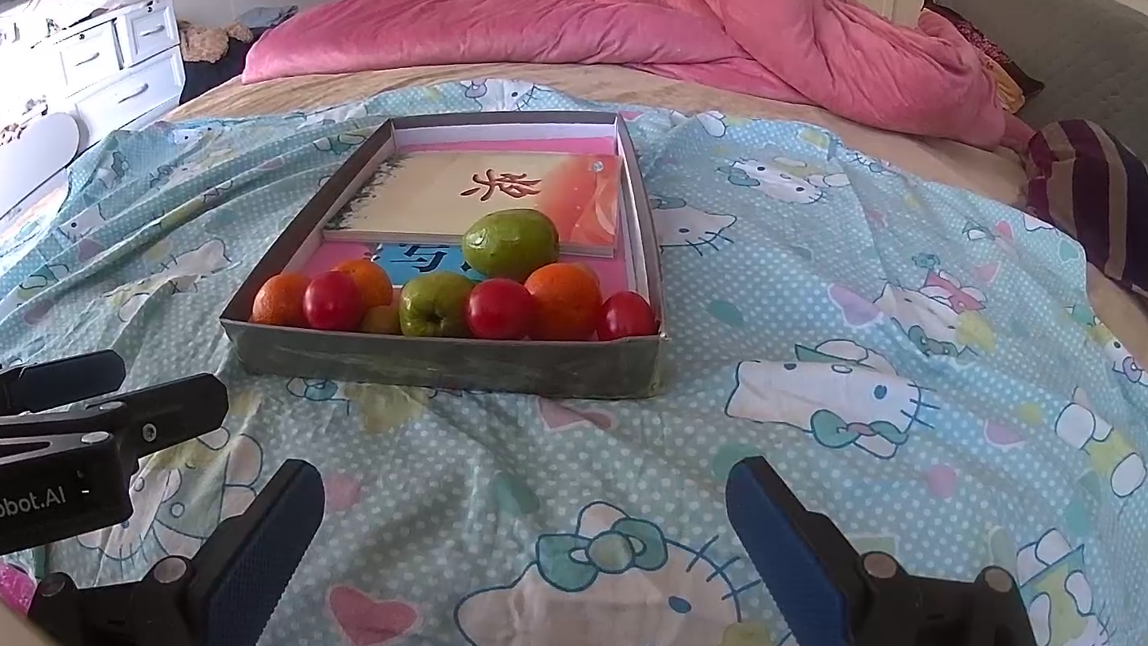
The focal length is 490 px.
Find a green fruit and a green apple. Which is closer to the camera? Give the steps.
Green fruit: at (508, 242), depth ≈ 26.1 cm
Green apple: at (433, 300), depth ≈ 21.2 cm
Compare the depths: 21.2 < 26.1
Closer: green apple
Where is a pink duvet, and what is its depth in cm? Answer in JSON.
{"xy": [740, 22], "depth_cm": 59.7}
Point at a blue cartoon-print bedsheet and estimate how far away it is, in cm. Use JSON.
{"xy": [526, 600], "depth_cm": 14.7}
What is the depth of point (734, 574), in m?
0.143
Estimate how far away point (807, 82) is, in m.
0.576
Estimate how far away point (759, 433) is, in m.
0.189
